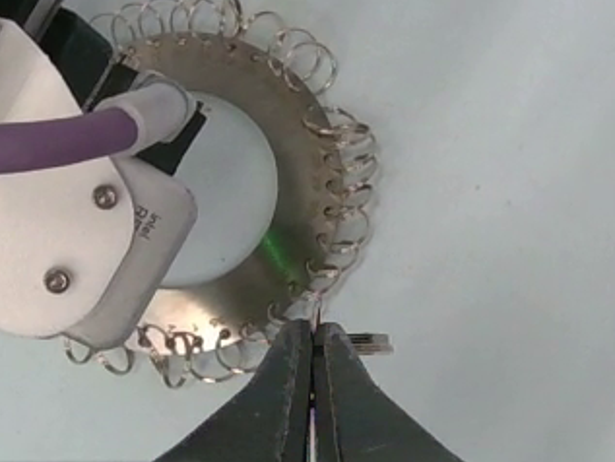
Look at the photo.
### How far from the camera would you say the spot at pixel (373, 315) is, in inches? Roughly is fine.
Around 12 in.

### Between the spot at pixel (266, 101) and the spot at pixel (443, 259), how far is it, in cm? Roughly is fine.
Looks like 10 cm.

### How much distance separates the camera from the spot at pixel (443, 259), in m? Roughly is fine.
I'd estimate 0.31 m.

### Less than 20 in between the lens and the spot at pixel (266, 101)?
Yes.

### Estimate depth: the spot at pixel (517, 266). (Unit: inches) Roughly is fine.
Somewhere near 12 in.

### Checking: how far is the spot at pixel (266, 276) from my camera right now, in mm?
The spot at pixel (266, 276) sits about 312 mm away.

